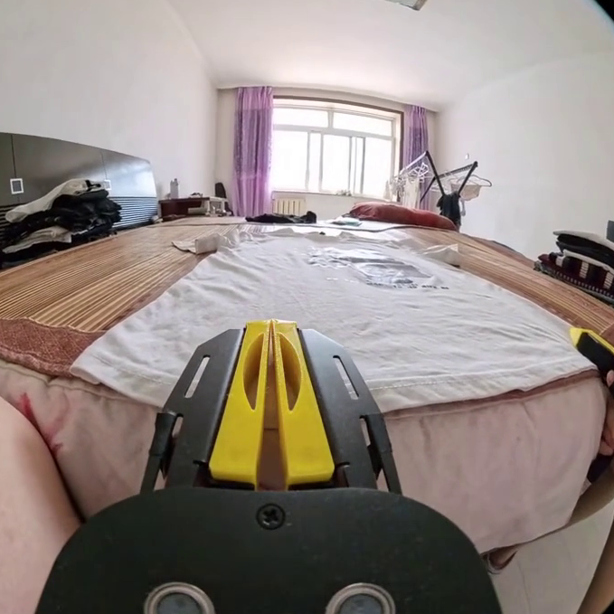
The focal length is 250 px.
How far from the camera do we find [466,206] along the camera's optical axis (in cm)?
310.6

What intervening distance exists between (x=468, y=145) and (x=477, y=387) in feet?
14.138

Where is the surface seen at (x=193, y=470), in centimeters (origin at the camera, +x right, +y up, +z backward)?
(-2.9, -4.4, -5.5)

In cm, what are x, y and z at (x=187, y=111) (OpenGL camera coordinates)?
(-137.5, 248.0, -244.0)

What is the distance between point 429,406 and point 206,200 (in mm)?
2643

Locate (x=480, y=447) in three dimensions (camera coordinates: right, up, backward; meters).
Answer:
(0.126, -0.094, -0.142)

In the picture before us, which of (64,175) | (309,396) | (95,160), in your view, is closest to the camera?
(309,396)

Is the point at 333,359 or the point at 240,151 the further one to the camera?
the point at 240,151

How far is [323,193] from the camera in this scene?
4.074 meters

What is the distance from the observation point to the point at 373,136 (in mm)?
3869

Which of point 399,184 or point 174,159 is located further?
point 399,184

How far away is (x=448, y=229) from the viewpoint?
1.732 metres

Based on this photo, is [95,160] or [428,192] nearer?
[95,160]

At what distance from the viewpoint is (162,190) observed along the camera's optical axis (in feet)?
7.248

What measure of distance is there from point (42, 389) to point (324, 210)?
171.56 inches

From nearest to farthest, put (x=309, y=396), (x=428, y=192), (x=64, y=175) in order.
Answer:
1. (x=309, y=396)
2. (x=64, y=175)
3. (x=428, y=192)

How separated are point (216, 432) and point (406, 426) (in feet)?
0.424

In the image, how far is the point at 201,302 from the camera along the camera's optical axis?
27.7 centimetres

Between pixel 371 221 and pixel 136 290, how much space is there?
63.46 inches

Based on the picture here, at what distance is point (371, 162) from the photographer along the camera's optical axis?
401.9cm

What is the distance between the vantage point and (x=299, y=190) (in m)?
4.060

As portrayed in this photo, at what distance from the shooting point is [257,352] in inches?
4.25

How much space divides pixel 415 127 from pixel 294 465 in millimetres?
5023
